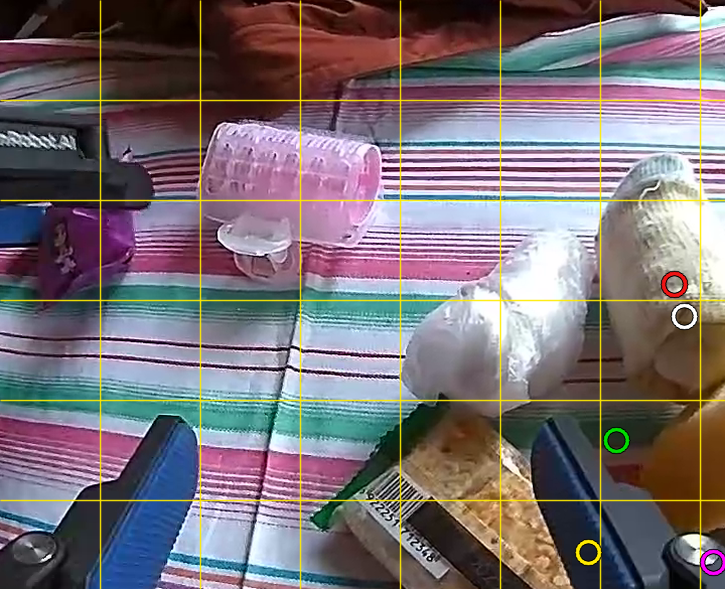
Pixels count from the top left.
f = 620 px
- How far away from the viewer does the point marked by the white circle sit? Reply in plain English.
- 14.6 centimeters from the camera.
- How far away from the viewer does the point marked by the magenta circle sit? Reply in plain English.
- About 7.1 centimeters.
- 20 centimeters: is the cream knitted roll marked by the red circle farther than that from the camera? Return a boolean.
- False
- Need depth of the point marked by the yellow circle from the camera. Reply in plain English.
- That's 8.6 centimeters.
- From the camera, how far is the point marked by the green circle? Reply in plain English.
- I'd say 18.6 centimeters.
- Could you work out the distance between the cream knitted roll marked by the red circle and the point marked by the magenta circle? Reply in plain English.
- Approximately 9.6 centimeters.
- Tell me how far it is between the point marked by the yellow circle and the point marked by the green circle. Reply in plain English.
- 11.1 centimeters
